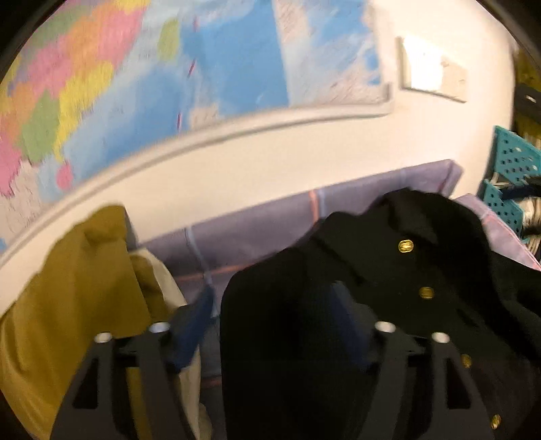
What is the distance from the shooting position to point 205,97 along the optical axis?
161 mm

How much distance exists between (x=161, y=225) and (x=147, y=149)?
0.095 meters

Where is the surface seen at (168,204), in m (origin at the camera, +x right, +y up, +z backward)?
(-0.116, 0.026, -0.215)

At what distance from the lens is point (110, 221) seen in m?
0.187

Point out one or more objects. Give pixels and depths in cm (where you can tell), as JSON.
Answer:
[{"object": "purple striped sheet", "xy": [256, 230], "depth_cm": 25.2}, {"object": "mustard-yellow garment", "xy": [84, 288]}, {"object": "teal perforated basket", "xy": [510, 182]}, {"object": "wall map", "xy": [135, 84], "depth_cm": 12.7}]

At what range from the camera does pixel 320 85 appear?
18.1cm

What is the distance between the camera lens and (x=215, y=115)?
175 mm

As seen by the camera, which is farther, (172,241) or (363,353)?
(172,241)

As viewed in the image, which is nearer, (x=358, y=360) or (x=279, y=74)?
(x=358, y=360)

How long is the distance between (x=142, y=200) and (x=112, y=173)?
4.9 centimetres

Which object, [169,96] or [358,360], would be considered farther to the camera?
[169,96]

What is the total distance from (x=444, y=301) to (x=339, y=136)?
0.221 metres

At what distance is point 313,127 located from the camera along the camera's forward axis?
8.29 inches

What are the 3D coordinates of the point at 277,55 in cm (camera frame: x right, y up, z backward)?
(0.6, 16.7, -15.1)

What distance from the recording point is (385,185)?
0.895 ft

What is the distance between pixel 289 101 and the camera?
0.186m

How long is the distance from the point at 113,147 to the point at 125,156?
18 mm

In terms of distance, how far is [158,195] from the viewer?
0.205 metres
